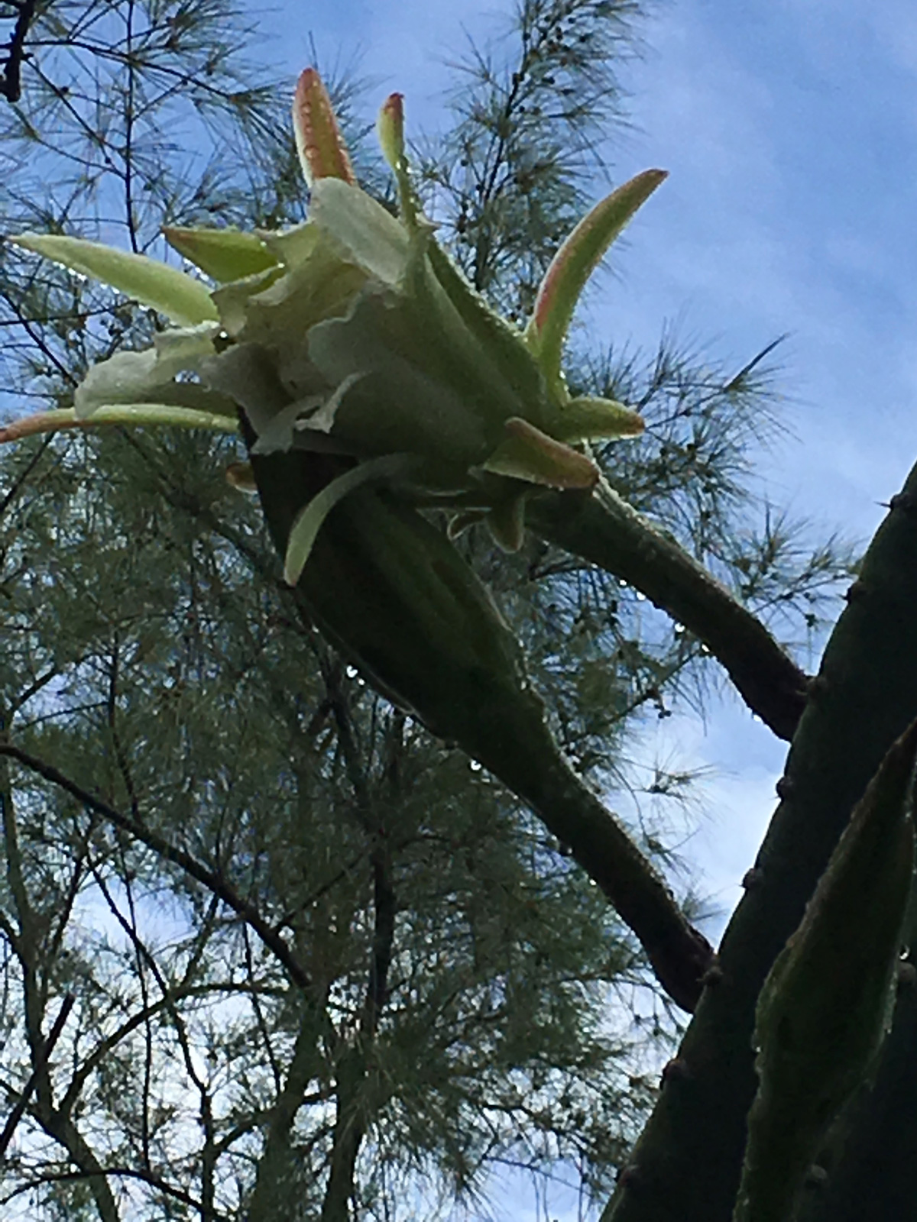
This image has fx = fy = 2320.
camera range to the green sepal at pixel 580,270: 57 cm.
the cactus flower breadth: 11 cm.
measured distance the green sepal at pixel 580,270 to the cactus flower at pixel 361,344: 7 cm.
width across the green sepal at pixel 580,270: 1 cm.
